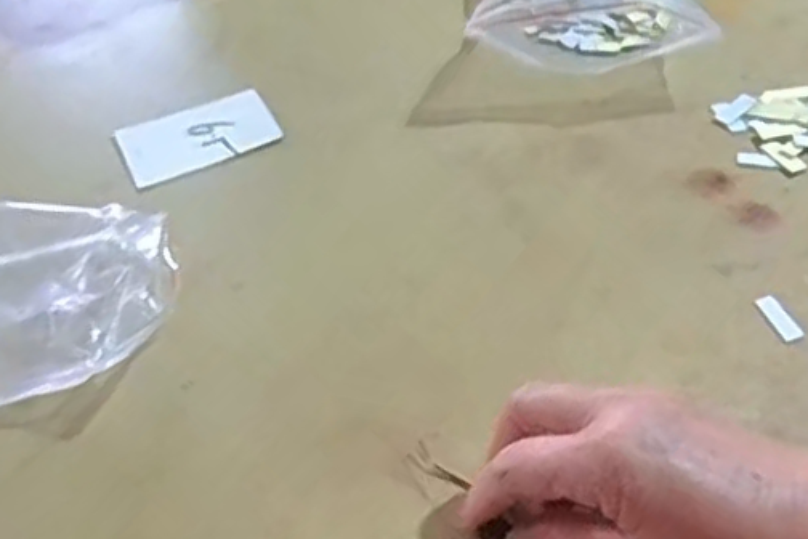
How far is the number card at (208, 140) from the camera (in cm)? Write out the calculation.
Endpoints: (123, 165), (273, 114)
Real span ≈ 9.9 cm
Apparent span = √((273 - 123)² + (165 - 114)²) = 158 px
Focal length ≈ 930 px
Distance = focal length × real span / apparent span = 930 × 9.9 / 158 = 58.3 cm
